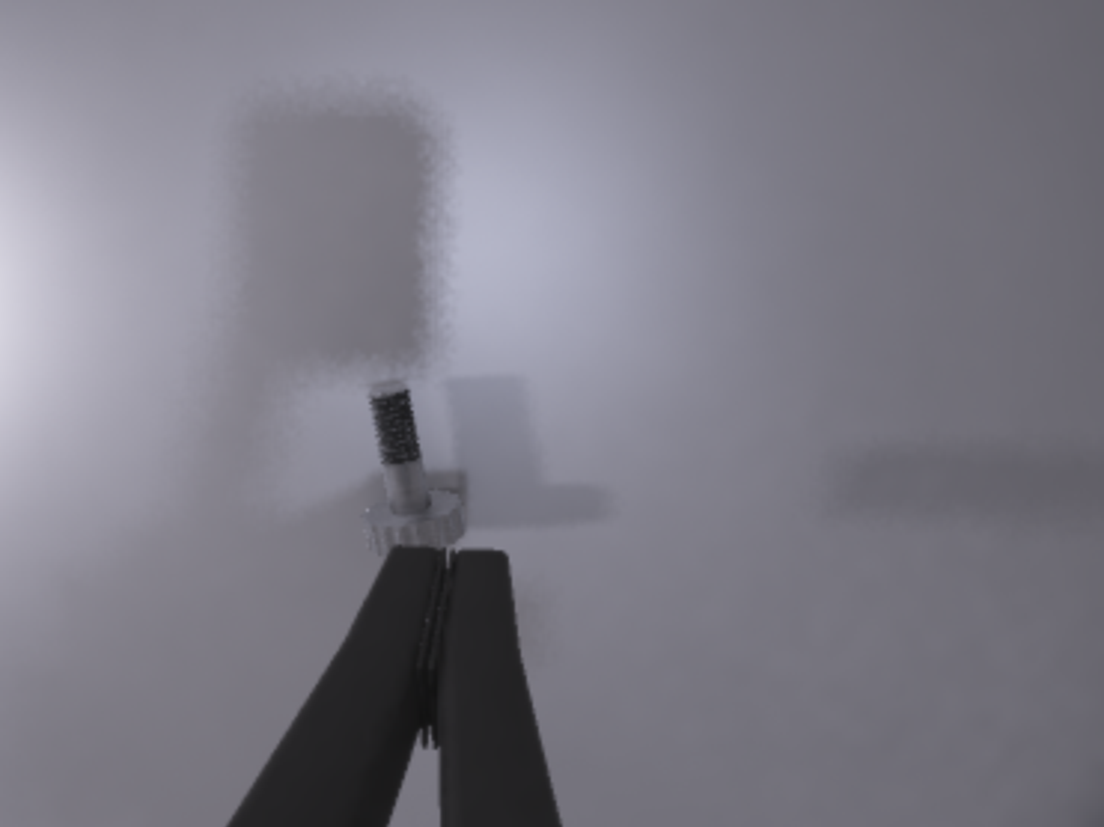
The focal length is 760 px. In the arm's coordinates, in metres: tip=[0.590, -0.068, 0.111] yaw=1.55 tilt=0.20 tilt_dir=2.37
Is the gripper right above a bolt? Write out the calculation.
Bolt: at (406, 483)
Going straight down, the gripper lands at: (443, 518)
Gap right in the image ≈ -0.006 m
Gap up in the image ≈ 0.006 m
Image right, in the arm's axes = (cos(yaw), sin(yaw)) = (cos(1.55), sin(1.55)) = (0.021, 1.000)
Image up, in the arm's axes = (-sin(yaw), cos(yaw)) = (-1.000, 0.021)
Move = gap right × image right + gap up × image up = -0.006 × (0.021, 1.000) + 0.006 × (-1.000, 0.021) = (-0.006, -0.006) m
Goal = tip + move = (0.590, -0.068) + (-0.006, -0.006) = (0.584, -0.074) m
Distance to move = √((-0.006)² + (-0.006)²) = 0.008 m
Lined up (within 0.02 m)? 0.008 < 0.02, so yes
